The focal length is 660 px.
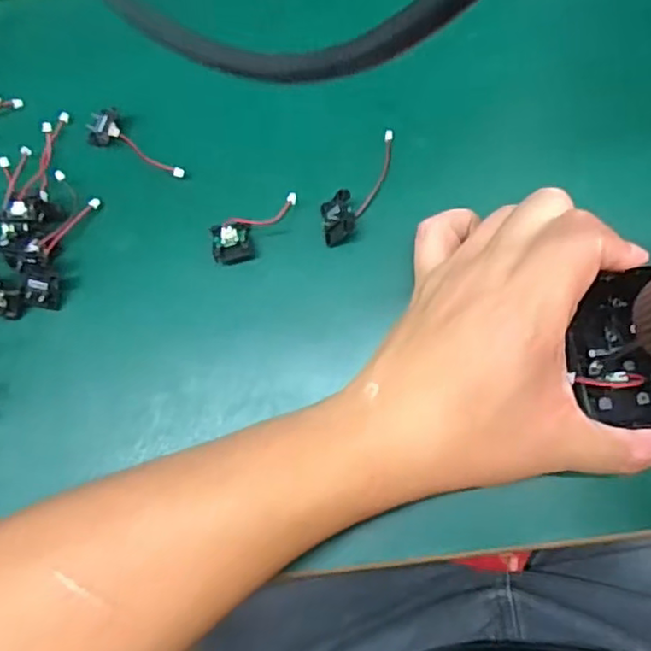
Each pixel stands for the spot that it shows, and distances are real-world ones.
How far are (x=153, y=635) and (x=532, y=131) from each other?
312mm

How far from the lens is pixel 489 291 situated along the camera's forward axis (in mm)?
265

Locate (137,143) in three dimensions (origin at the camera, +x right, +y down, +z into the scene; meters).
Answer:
(-0.104, -0.101, 0.366)

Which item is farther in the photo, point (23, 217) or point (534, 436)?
point (23, 217)

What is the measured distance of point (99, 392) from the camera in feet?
1.15

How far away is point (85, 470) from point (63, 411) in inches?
1.38

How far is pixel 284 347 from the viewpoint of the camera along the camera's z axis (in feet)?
1.12

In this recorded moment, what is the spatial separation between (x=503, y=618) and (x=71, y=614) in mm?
283

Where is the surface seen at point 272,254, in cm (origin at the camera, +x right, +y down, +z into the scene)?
(-2.9, -3.8, 35.2)

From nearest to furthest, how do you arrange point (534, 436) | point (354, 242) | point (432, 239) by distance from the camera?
point (534, 436), point (432, 239), point (354, 242)

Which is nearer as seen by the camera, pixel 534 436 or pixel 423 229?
pixel 534 436

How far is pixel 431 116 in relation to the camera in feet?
1.16

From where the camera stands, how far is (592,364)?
292mm

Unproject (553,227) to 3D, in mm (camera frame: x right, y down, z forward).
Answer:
(91, -39, 263)

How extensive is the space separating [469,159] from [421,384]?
0.504 feet

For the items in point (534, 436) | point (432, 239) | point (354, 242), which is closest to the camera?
point (534, 436)

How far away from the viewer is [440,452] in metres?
0.26

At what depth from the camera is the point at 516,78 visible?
361mm

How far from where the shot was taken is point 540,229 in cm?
26.7

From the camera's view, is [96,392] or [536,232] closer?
[536,232]

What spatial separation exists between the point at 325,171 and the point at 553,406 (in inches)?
6.57

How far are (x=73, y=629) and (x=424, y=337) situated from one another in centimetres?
18.1

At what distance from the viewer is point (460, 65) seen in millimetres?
354
